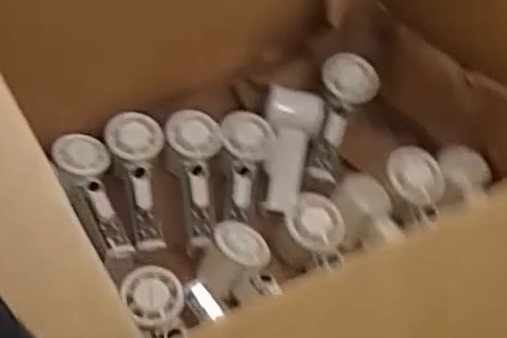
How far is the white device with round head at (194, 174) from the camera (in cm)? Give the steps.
Edge pixels: (185, 109), (208, 244)
Physical size ≈ 14.8 cm
Apparent size = √((208 − 185)² + (244 − 109)²) = 137 px
Focal length ≈ 700 px
Distance from the camera = focal length × physical size / apparent size = 700 × 14.8 / 137 = 75.6 cm
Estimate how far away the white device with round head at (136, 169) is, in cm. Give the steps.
Edge pixels: (124, 112), (164, 248)
Physical size ≈ 14.8 cm
Apparent size = √((164 − 124)² + (248 − 112)²) = 142 px
Distance from the camera = focal length × physical size / apparent size = 700 × 14.8 / 142 = 73.0 cm
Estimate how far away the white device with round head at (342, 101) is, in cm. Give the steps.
Edge pixels: (348, 51), (330, 186)
Physical size ≈ 15.5 cm
Apparent size = √((348 − 330)² + (186 − 51)²) = 136 px
Distance from the camera = focal length × physical size / apparent size = 700 × 15.5 / 136 = 79.8 cm
